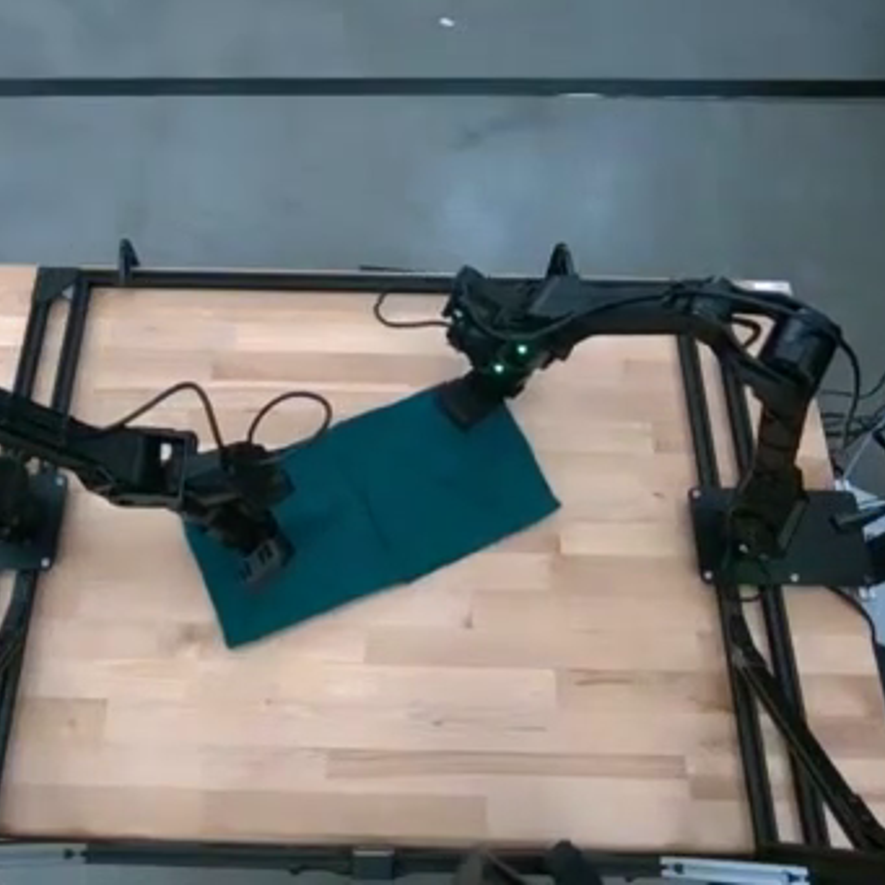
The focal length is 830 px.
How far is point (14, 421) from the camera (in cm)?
73.2
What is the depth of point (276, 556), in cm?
88.1
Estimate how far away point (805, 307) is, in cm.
74.0
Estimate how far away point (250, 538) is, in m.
0.924
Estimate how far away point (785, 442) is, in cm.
81.5
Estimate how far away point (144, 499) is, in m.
0.824
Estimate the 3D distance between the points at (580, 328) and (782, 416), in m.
0.210
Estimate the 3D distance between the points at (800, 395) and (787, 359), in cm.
4.1
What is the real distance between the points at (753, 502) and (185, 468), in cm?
61.5
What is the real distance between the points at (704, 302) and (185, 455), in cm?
52.0
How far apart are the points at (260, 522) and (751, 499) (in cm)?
54.5
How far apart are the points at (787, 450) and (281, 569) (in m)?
0.531
